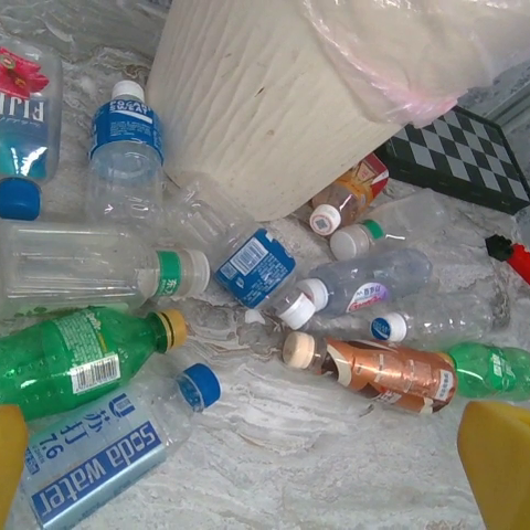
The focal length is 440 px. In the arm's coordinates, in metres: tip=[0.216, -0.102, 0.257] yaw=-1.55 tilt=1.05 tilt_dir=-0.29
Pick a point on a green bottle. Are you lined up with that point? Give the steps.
Green bottle: at (52, 359)
Where the gripper would land if it went straight down: (81, 480)
Error right in the picture ≈ -0.029 m
Error up in the picture ≈ 0.065 m
Picture right, in the arm's axes = (cos(yaw), sin(yaw)) = (cos(-1.55), sin(-1.55)) = (0.021, -1.000)
Picture up, in the arm's axes = (-sin(yaw), cos(yaw)) = (1.000, 0.021)
Move = error right × picture right + error up × picture up = -0.029 × (0.021, -1.000) + 0.065 × (1.000, 0.021) = (0.064, 0.030) m
New position = tip + move = (0.216, -0.102) + (0.064, 0.030) = (0.280, -0.072) m
Length of the move = √(0.064² + 0.030²) = 0.071 m
Lined up (within 0.02 m)? 0.071 ≥ 0.02, so no
